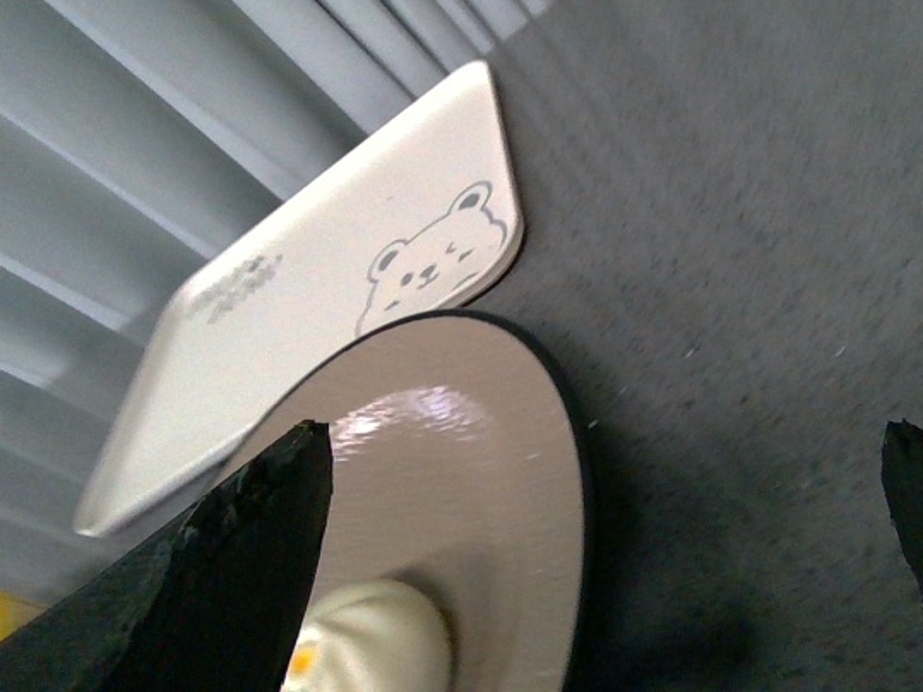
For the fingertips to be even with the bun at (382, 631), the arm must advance 4 cm.
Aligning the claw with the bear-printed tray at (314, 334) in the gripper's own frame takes 15 cm to the left and 18 cm down.
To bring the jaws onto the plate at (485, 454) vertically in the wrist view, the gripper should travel 10 cm down.
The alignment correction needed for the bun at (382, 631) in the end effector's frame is 5 cm to the left and 11 cm down.
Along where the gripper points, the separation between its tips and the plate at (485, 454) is 11 cm.
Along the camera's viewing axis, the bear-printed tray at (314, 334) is 45 cm out.
